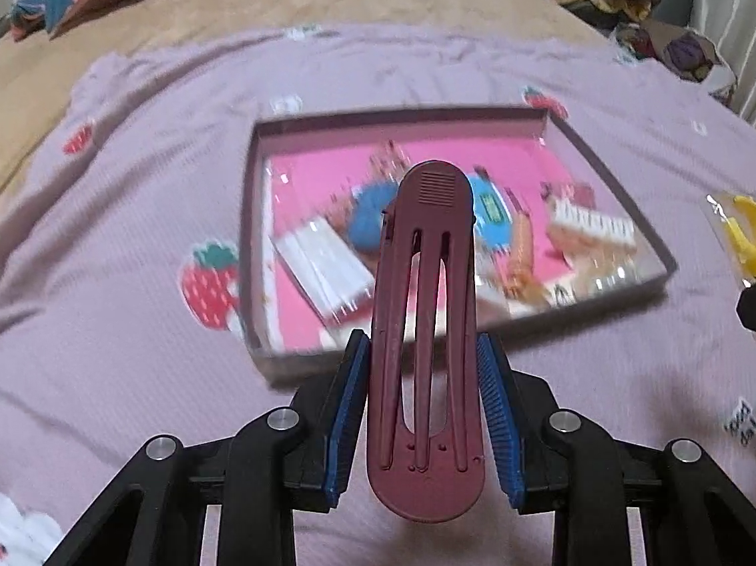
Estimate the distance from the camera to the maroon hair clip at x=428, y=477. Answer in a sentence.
The maroon hair clip at x=428, y=477 sits about 9.5 cm away.
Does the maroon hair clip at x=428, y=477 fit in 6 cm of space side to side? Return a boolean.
True
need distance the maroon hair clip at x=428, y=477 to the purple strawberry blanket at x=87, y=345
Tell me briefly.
About 25.7 cm apart.
